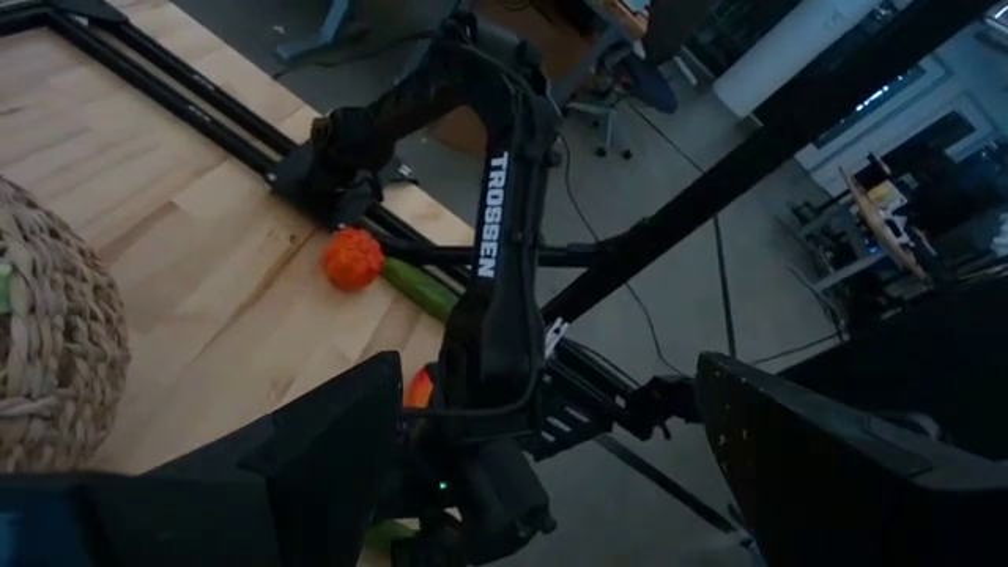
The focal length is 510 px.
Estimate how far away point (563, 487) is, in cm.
186.3
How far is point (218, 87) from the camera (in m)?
0.694
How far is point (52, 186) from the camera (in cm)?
50.9
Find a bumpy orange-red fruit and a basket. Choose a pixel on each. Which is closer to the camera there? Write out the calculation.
Bumpy orange-red fruit: at (352, 257), depth ≈ 63.5 cm
Basket: at (65, 352), depth ≈ 28.4 cm
Compare the depths: 28.4 < 63.5
Answer: basket
